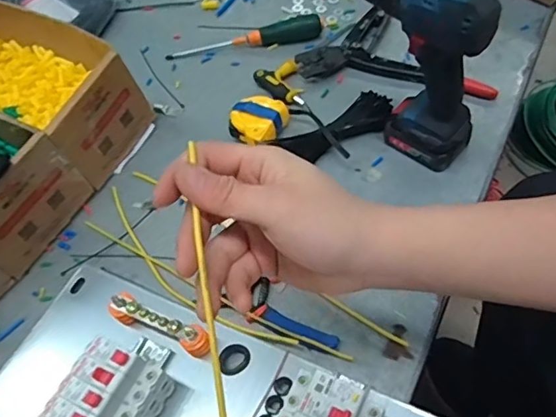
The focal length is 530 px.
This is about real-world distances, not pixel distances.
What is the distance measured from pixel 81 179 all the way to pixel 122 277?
0.132m

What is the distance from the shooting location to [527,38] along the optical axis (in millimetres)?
739

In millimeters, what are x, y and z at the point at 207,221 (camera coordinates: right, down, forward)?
(-42, 8, 332)

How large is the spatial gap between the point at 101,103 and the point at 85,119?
28 millimetres

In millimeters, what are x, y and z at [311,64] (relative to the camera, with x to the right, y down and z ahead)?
(47, -200, 735)

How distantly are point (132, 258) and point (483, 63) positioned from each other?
1.712 ft

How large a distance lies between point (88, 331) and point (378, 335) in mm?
291

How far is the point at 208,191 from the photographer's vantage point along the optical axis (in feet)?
1.029

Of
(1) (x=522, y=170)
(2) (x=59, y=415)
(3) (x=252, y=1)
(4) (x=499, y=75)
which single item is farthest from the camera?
(1) (x=522, y=170)

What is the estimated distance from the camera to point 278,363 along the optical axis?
0.506 meters

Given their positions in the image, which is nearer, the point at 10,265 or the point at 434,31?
the point at 434,31

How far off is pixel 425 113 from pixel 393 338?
0.251 meters

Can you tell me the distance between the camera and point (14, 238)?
596mm

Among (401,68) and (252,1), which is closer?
(401,68)

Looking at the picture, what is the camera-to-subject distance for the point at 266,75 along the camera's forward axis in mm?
729

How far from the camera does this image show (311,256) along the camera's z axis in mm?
306

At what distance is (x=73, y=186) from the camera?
2.082 ft

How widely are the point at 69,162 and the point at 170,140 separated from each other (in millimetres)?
138

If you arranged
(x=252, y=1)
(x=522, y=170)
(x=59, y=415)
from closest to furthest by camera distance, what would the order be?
(x=59, y=415) < (x=252, y=1) < (x=522, y=170)

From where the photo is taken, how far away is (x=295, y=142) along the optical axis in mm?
644

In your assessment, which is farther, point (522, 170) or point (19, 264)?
point (522, 170)

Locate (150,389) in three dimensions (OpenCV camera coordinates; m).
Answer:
(-0.106, 0.154, 0.469)

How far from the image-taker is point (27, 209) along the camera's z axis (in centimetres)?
59.5
